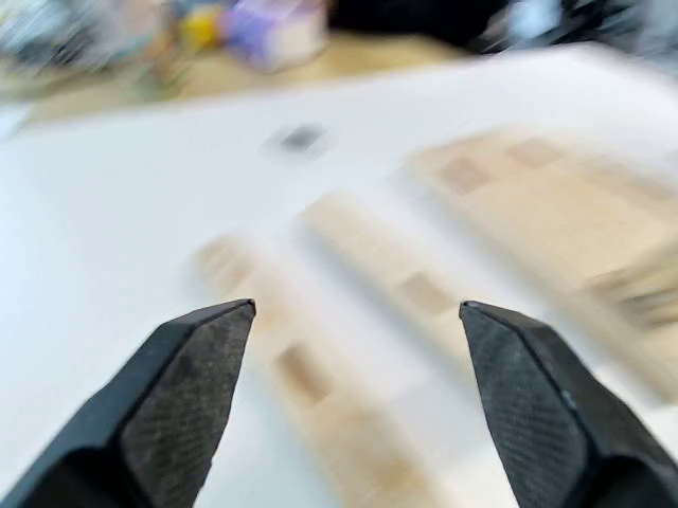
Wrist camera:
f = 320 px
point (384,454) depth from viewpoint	141 millimeters
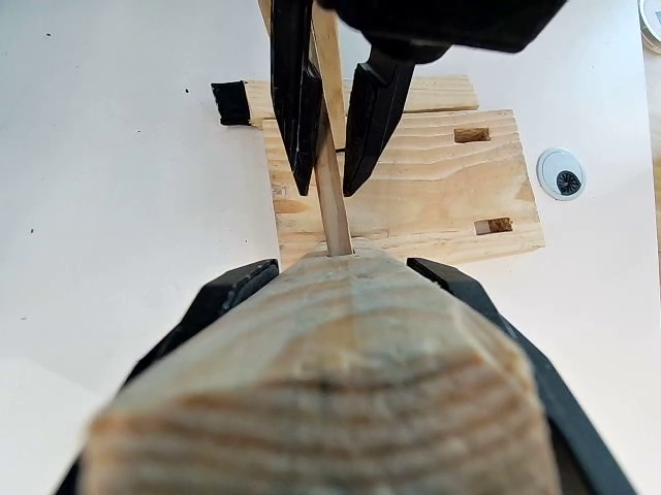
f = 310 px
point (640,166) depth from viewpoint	302 millimeters
